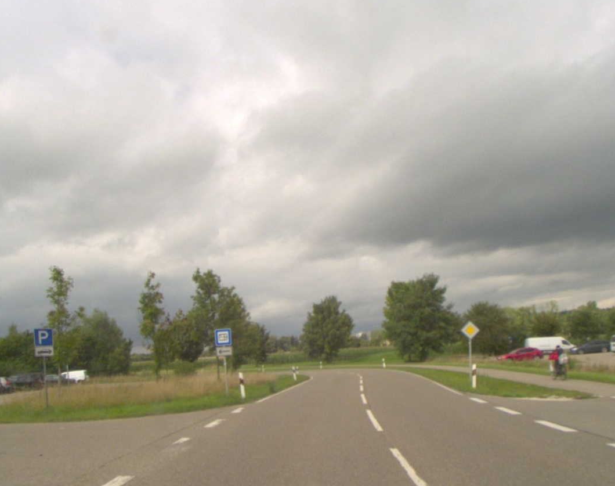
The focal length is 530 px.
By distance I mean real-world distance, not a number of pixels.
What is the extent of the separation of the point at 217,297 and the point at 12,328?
51580 mm

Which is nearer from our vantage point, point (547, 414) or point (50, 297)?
point (547, 414)

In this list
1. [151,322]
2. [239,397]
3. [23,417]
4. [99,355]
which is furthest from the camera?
[99,355]

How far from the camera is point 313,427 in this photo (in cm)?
1147

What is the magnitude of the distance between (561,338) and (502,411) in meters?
69.9

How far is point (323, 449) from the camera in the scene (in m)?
8.80

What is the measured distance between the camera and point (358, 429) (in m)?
11.1

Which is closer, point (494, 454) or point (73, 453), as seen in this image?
point (494, 454)

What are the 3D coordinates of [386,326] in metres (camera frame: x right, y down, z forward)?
(10.15, 10.84, 67.99)

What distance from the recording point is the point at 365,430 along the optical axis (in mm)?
10860

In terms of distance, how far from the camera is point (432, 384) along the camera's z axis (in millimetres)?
25510

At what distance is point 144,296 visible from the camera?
1079 inches

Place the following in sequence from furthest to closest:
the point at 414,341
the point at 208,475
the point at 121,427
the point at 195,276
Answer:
the point at 414,341
the point at 195,276
the point at 121,427
the point at 208,475

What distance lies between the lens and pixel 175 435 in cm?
1087

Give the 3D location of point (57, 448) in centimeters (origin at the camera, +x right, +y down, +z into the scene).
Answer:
(-496, 401, 967)

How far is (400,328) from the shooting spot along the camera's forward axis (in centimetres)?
6528

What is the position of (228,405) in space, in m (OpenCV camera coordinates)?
(-2.71, 5.51, 17.21)

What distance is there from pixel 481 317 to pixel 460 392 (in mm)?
58891

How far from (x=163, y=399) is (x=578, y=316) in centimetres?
6089

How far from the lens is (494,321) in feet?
247

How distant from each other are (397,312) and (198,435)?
58.5 metres

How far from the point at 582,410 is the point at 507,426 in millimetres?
3884

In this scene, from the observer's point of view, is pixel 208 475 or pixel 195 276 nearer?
pixel 208 475
